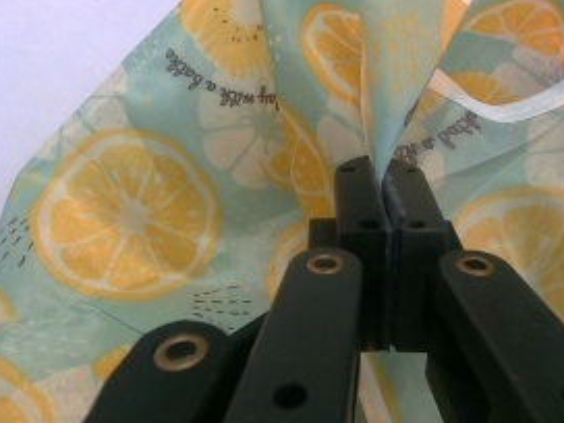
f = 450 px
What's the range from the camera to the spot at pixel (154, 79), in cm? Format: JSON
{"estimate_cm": 14.5}

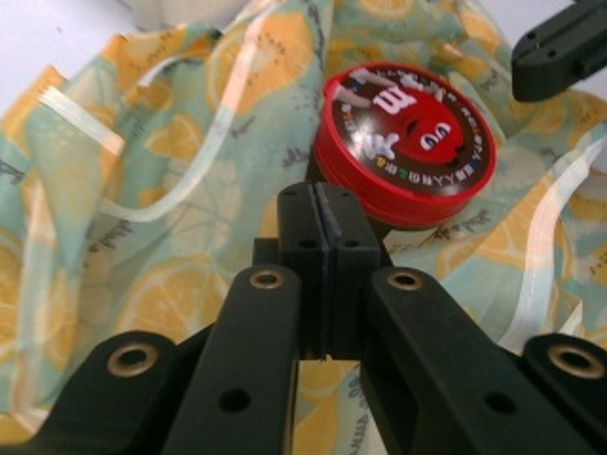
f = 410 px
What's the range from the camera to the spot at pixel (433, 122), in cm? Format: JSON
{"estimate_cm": 14.6}

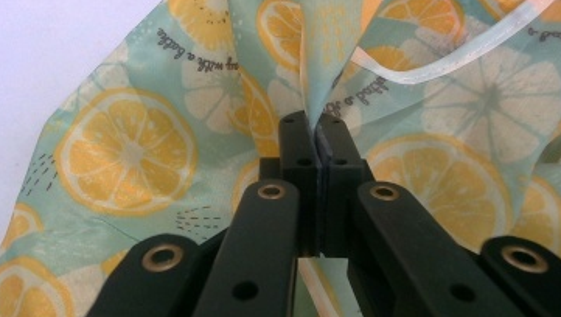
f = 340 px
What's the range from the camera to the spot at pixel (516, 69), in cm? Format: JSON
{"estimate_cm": 13.8}

